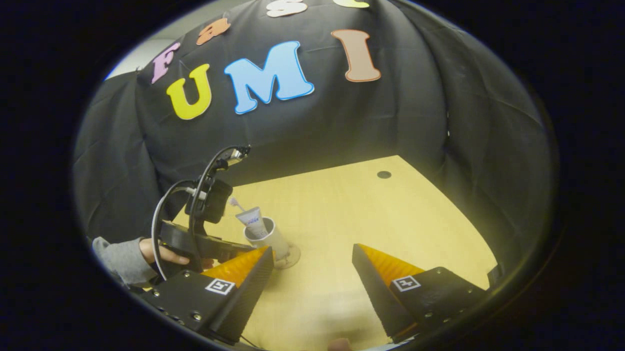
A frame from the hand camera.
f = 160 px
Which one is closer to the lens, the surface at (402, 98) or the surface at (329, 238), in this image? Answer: the surface at (329, 238)
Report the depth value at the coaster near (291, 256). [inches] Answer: 13.1 in
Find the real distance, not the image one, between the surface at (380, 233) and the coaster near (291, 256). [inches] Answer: 8.8 in
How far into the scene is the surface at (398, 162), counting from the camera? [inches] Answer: 23.5 in
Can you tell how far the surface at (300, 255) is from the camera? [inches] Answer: 13.0 in
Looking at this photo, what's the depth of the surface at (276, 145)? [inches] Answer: 26.3 in
